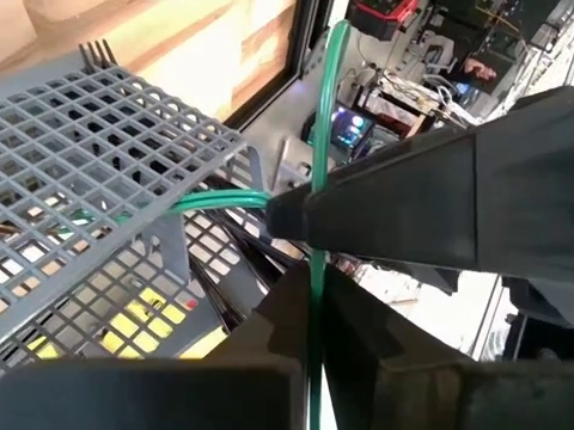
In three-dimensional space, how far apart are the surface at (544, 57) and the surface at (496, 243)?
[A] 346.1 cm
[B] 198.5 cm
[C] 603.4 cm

[C] 603.4 cm

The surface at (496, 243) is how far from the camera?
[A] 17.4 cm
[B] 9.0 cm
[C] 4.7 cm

[B] 9.0 cm

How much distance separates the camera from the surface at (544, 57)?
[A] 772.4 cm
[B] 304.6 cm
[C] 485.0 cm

[C] 485.0 cm

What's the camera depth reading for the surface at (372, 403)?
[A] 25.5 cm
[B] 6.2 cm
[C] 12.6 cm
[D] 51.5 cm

[B] 6.2 cm

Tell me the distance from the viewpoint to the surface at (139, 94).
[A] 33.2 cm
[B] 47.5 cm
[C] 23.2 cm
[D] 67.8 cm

[C] 23.2 cm

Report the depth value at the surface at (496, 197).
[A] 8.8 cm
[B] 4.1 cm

[A] 8.8 cm

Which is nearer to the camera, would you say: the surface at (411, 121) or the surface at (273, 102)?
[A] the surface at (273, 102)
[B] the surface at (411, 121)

[A] the surface at (273, 102)

